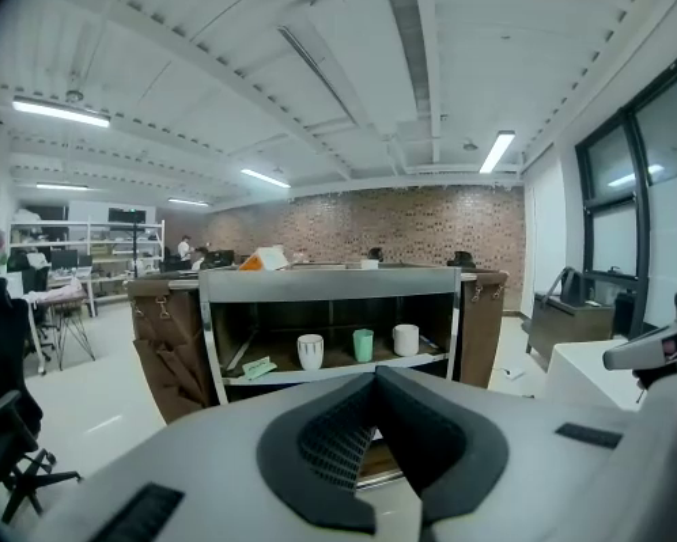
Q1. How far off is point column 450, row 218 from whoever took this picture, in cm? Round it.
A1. Roughly 336 cm from the viewpoint.

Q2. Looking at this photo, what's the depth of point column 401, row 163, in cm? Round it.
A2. I'd say 299 cm.

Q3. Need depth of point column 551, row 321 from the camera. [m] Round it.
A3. 1.32 m from the camera.

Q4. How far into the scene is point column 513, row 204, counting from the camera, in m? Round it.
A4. 2.88 m or so.

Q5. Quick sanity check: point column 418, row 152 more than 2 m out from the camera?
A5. Yep

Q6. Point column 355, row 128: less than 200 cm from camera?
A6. Nope

